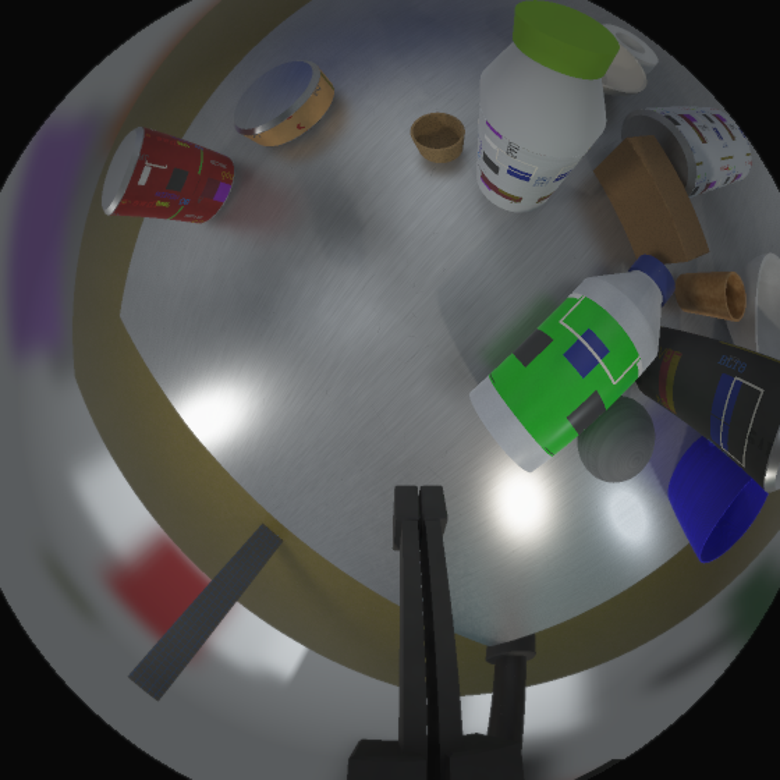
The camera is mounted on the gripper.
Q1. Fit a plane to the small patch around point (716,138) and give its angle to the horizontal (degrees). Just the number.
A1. 6

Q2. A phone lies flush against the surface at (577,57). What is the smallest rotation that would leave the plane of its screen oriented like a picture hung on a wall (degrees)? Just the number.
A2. 0

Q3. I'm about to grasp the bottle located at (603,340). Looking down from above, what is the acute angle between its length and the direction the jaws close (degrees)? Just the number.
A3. 50

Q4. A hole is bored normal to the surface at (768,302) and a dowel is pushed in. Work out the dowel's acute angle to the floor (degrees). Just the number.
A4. 31

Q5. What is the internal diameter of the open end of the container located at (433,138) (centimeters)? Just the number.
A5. 3

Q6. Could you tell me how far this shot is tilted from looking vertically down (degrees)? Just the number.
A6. 23

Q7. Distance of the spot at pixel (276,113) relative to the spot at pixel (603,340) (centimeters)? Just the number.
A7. 25

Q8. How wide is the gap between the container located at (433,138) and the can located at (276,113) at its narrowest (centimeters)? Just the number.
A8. 8

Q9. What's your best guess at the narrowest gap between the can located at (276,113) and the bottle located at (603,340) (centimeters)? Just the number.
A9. 22

